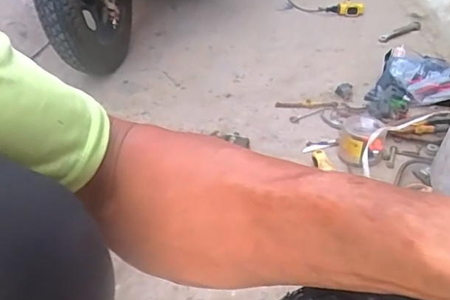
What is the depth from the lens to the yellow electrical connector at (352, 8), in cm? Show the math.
Edges: (338, 8), (363, 9)
Physical size across the line of sight ≈ 9.0 cm
Size in pixels = √((363 − 338)² + (9 − 8)²) = 25 px
Focal length ≈ 450 px
Depth = focal length × physical size ÷ size in pixels = 450 × 9.0 ÷ 25 = 162.0 cm
